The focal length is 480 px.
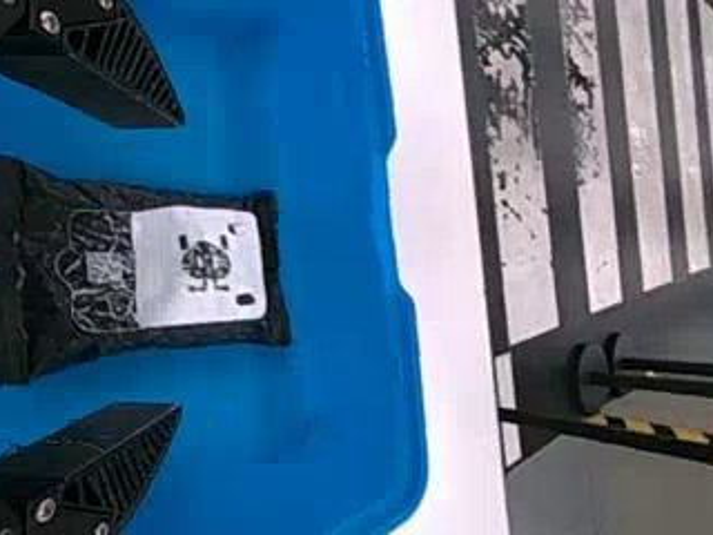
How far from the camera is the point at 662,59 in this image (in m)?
3.232

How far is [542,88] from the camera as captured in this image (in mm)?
2091

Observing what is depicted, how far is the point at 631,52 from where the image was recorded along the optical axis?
2836 millimetres

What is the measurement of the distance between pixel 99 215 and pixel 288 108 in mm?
127

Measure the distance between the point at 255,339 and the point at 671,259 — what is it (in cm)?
356.6

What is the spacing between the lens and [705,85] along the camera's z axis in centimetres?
392.3

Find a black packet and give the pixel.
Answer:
[76,261]

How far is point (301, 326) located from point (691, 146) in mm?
4268

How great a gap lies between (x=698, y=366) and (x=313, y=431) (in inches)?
88.46

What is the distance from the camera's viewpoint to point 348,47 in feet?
0.878

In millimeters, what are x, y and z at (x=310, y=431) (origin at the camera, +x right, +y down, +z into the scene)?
(-28, 100, 294)

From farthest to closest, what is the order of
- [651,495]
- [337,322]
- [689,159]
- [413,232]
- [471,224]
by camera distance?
1. [689,159]
2. [651,495]
3. [471,224]
4. [413,232]
5. [337,322]

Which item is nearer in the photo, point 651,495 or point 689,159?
point 651,495

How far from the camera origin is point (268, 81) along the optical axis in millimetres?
302

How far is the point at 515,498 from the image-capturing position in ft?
5.847

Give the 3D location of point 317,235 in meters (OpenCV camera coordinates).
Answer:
(-0.023, -0.019, 0.286)

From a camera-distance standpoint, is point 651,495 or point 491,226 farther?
point 651,495

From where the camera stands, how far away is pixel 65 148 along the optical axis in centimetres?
24.1
